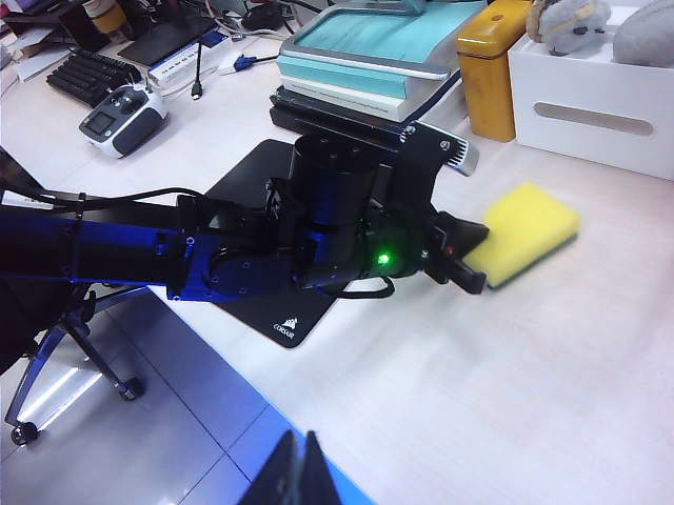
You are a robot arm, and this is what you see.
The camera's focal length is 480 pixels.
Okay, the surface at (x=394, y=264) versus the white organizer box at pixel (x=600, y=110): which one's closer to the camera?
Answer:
the surface at (x=394, y=264)
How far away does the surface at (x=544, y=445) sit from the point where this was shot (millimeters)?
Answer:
356 millimeters
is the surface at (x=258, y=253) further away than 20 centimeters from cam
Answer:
yes
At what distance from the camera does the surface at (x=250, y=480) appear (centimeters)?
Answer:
119.5 centimeters
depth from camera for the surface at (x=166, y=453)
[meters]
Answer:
1.318 meters
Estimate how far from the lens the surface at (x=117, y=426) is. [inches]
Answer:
56.6 inches
